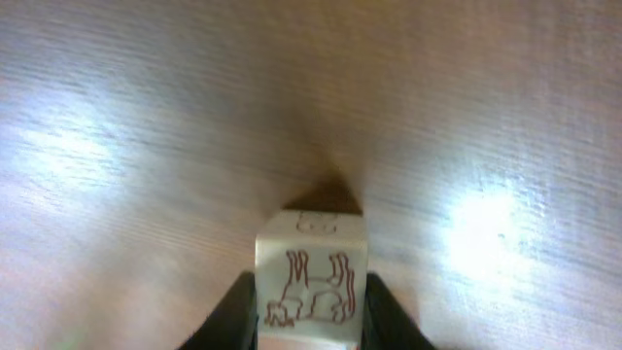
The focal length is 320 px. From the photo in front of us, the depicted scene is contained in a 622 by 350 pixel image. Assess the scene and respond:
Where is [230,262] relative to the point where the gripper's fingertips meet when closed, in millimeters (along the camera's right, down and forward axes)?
(-32, 1, 34)

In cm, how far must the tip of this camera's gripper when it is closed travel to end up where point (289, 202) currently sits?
2.9

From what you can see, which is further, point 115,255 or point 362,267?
point 115,255

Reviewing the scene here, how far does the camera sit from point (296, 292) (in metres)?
0.082

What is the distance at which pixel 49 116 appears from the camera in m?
0.101

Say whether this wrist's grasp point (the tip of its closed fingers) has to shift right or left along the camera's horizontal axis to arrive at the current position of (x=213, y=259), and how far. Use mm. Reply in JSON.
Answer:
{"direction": "left", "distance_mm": 39}

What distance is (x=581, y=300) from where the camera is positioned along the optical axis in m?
0.119

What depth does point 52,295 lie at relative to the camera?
0.159m

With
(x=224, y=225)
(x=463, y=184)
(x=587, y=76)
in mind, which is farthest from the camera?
(x=224, y=225)

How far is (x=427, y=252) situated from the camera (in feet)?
0.375

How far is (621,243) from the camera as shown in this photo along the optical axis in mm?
103

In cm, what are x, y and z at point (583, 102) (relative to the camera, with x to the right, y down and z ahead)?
(7.1, -1.8, 8.0)

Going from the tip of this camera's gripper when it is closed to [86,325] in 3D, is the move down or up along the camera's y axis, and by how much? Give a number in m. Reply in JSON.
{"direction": "down", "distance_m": 0.048}

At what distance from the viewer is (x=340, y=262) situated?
0.081 metres

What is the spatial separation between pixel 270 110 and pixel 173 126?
0.032 meters

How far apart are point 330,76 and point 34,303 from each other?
196mm

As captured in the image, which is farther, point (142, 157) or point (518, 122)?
point (142, 157)

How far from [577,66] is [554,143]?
0.021m

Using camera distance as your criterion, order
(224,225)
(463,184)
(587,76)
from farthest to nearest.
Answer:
(224,225), (463,184), (587,76)

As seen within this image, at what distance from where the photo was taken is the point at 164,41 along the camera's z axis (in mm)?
84

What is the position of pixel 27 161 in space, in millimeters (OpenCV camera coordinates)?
(-101, -4, 112)

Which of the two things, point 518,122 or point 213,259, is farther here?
point 213,259

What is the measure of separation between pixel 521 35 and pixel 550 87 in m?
0.017

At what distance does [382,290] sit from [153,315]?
0.434 ft

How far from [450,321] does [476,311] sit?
12 millimetres

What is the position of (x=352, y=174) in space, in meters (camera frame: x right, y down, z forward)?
(0.014, 0.000, 0.100)

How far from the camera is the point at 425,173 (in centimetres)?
9.7
